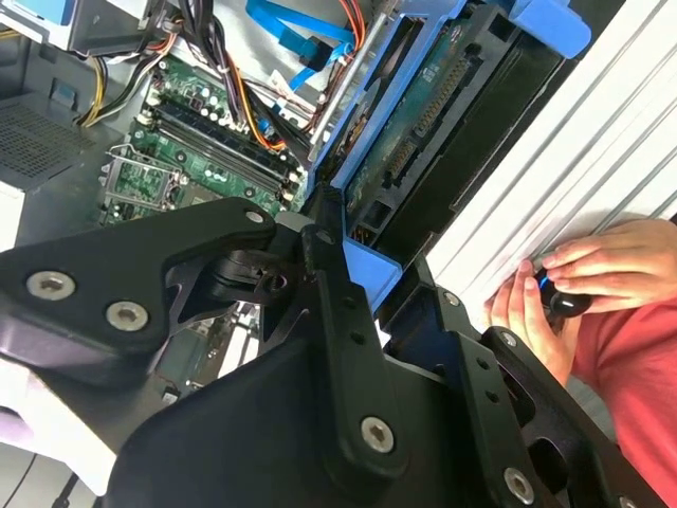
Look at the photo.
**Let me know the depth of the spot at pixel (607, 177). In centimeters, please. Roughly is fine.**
Approx. 44 cm.

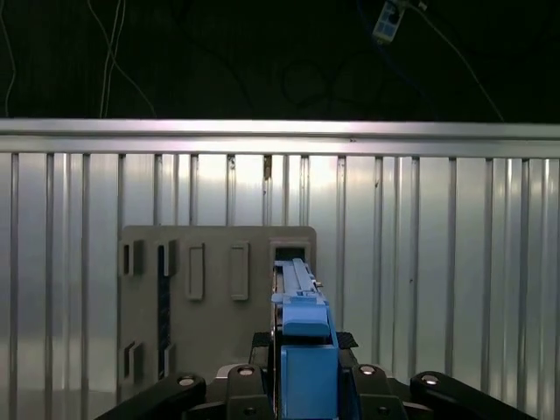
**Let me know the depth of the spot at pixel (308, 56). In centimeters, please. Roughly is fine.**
Approx. 119 cm.

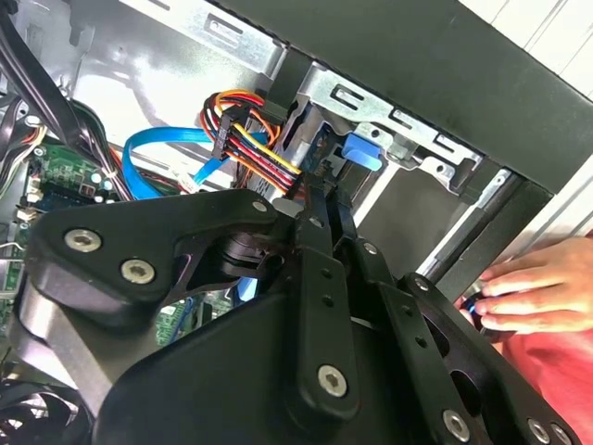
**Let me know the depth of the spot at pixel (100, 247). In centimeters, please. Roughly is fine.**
Approx. 7 cm.

